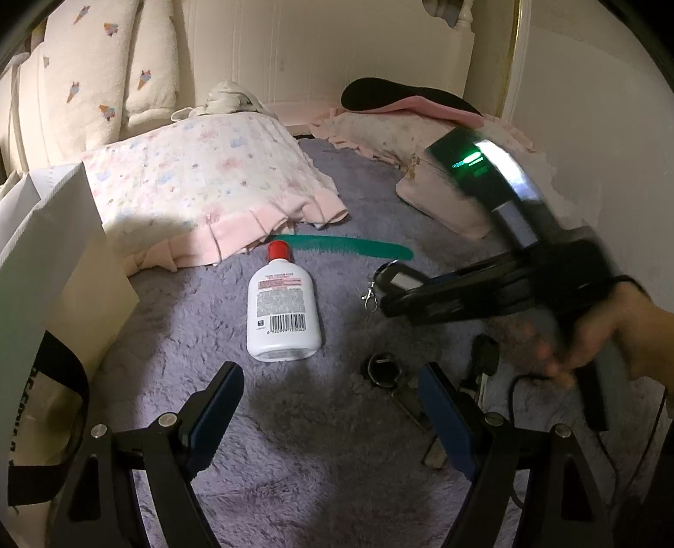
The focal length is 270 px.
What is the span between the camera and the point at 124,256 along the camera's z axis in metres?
0.235

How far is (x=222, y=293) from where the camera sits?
235mm

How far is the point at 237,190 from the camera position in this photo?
30.9 centimetres

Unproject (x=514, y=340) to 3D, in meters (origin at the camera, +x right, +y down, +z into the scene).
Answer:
(0.203, 0.073, 0.248)

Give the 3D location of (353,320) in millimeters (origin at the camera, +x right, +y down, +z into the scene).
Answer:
(15, 42, 238)

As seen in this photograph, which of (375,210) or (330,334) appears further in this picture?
(375,210)

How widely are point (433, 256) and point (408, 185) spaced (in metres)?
0.140

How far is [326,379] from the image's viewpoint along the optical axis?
19.4cm

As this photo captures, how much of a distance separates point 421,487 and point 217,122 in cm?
54.0

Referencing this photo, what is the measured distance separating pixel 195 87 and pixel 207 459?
0.745 m

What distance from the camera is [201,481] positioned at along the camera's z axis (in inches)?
4.70

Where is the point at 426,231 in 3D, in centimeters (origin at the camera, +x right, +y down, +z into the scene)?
(13.0, -6.2, 37.0)

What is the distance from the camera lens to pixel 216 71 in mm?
478

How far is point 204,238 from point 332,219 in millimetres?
162

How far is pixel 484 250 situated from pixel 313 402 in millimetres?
330

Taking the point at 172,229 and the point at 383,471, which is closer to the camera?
the point at 383,471

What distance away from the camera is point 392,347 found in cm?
22.4

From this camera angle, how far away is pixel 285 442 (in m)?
0.154

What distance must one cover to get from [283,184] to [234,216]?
0.084 m

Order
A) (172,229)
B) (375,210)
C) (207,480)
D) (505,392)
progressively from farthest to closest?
1. (375,210)
2. (172,229)
3. (505,392)
4. (207,480)

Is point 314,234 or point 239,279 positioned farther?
point 314,234

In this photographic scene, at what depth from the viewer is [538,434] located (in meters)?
0.056

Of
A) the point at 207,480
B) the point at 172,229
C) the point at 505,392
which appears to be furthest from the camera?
the point at 172,229
